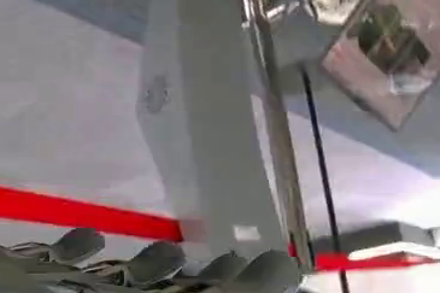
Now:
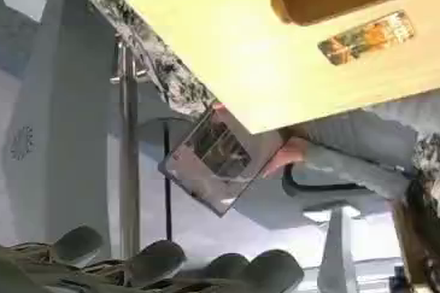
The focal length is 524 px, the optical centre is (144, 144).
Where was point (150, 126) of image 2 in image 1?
[290, 73]
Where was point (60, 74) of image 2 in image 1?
[185, 13]
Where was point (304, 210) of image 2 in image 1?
out of view
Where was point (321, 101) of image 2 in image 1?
out of view
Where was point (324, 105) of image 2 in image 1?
out of view
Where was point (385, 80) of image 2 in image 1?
out of view
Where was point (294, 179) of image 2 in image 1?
out of view
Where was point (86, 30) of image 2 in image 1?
out of view
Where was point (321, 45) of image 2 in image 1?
out of view
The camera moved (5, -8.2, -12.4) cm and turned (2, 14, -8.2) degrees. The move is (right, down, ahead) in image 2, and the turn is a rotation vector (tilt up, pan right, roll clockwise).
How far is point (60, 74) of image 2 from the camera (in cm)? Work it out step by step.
Match in image 1: (185, 13)
Lens distortion: small
With the camera's turn undone = (185, 13) rotated by (-2, -14, 8.2) degrees = (74, 29)
Shift in y = 29 − 74 = -45 px
Pixels from centre = 29 − 144 = -115 px
Depth = (focal length × move down − pixels from centre × move ahead) ÷ shift = (524 × (-8.2) − (-115) × (-12.4)) ÷ (-45) = (-4296.8 − 1426) ÷ (-45) = -5722.8 ÷ (-45) = 127.2 cm
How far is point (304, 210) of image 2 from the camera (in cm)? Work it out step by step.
Match in image 1: out of view, so can't triangulate
Depth ≈ 334.6 cm
